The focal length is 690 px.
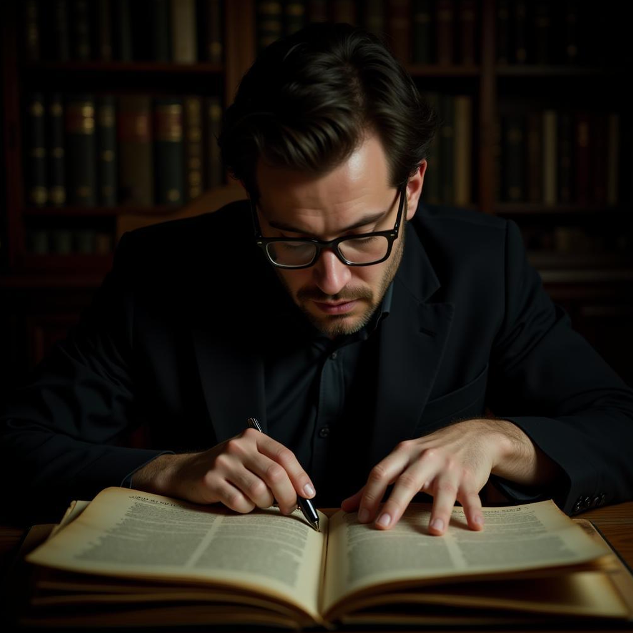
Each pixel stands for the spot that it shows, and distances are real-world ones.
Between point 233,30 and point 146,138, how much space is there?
0.54m

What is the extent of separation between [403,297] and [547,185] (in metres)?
1.80

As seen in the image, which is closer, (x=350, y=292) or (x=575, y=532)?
(x=575, y=532)

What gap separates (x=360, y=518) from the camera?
869 mm

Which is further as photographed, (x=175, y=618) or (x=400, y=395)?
(x=400, y=395)

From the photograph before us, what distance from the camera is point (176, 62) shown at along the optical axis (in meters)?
2.73

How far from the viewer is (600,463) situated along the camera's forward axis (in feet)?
3.50

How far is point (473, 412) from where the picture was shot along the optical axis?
1434mm

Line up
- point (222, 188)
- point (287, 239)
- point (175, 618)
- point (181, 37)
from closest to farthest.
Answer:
point (175, 618) < point (287, 239) < point (222, 188) < point (181, 37)

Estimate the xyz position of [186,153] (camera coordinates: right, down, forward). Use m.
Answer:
(-0.53, -0.66, 2.78)

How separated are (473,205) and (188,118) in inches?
48.1

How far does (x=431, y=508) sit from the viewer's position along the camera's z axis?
0.90 m

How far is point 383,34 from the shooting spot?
8.49ft

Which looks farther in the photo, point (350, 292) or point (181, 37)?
point (181, 37)

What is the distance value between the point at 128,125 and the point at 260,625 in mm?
2413

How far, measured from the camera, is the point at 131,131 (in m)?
2.74

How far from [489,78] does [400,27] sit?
0.42 meters

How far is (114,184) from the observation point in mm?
2773

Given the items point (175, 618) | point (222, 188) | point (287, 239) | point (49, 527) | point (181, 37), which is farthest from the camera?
point (181, 37)

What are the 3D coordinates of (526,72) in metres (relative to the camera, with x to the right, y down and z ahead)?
(0.86, -1.00, 2.82)

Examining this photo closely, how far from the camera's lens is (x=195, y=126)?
2.77 meters

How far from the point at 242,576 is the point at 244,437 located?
1.01 ft

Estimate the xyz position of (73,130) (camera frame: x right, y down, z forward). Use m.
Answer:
(-0.96, -0.73, 2.71)
